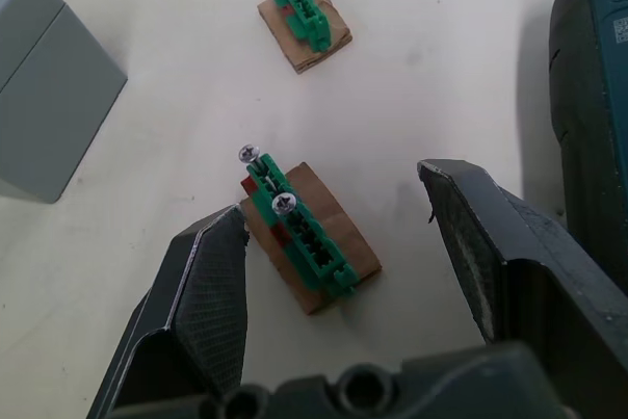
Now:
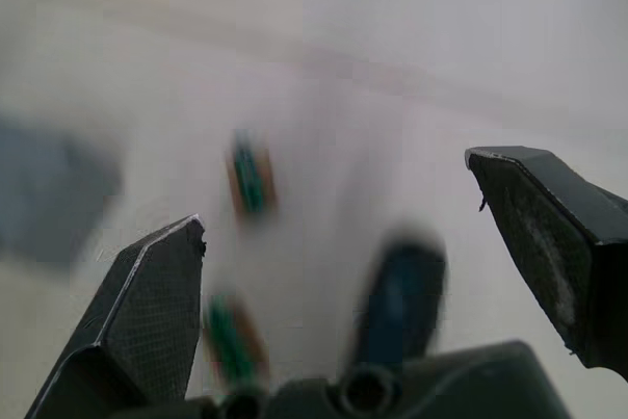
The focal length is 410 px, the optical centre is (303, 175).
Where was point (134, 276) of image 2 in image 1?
on the gripper
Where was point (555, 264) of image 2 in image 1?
on the gripper
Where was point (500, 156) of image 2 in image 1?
on the gripper
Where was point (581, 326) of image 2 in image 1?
on the gripper
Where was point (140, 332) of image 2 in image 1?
on the gripper
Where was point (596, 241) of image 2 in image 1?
on the gripper
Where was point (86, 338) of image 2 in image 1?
on the gripper
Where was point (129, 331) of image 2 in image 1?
on the gripper
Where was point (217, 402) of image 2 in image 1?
on the gripper
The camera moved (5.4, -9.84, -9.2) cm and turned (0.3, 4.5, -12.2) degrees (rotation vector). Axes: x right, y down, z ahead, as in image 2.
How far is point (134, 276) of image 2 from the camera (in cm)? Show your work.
In image 1: it moves with the camera, so can't triangulate
Estimated depth ≈ 7.4 cm
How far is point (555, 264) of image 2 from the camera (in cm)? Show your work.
In image 1: it moves with the camera, so can't triangulate
Estimated depth ≈ 6.8 cm
